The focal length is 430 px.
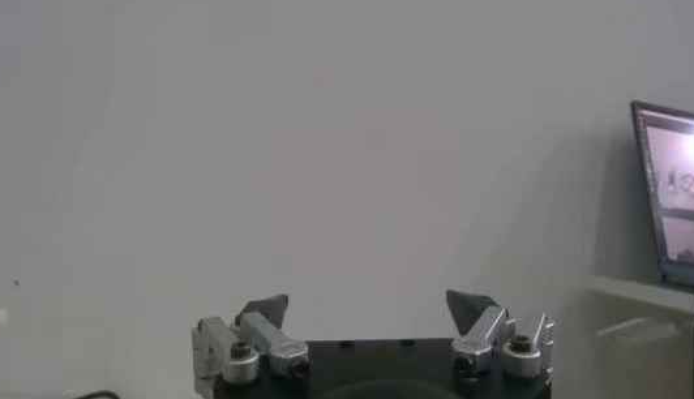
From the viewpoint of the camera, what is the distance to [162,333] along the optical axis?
55.4cm

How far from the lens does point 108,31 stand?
1.773ft

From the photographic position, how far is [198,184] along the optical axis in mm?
561

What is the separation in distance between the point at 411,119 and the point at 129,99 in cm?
36.6

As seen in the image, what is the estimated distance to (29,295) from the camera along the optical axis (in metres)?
0.53

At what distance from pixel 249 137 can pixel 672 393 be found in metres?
0.69

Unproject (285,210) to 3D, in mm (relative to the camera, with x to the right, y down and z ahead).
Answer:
(-82, 15, 578)

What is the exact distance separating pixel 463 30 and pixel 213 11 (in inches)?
13.54

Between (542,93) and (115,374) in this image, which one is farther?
(542,93)

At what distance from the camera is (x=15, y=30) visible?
1.716 ft

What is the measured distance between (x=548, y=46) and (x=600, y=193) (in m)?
0.24

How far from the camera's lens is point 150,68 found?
550 millimetres

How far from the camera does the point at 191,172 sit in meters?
0.56

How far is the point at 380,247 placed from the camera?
596 mm

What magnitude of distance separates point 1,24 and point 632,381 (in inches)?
38.08

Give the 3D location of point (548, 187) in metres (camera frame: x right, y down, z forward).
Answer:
(0.301, -0.018, 0.636)

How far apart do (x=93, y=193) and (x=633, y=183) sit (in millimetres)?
771

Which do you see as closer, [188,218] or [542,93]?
[188,218]

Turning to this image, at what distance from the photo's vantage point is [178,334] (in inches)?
21.90

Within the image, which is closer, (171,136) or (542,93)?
(171,136)

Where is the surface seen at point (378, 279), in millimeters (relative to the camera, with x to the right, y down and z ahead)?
(44, 111, 595)
